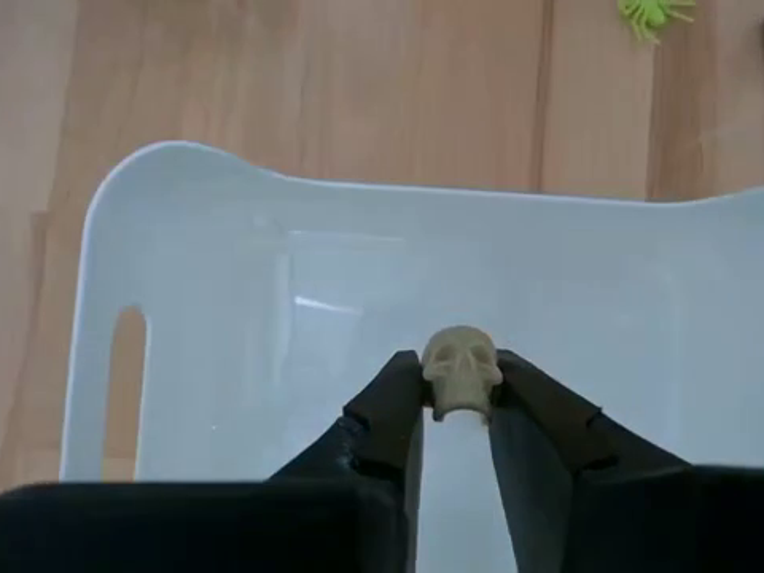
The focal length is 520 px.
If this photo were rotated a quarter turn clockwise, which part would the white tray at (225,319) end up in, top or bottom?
top

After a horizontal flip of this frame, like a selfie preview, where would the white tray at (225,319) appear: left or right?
right

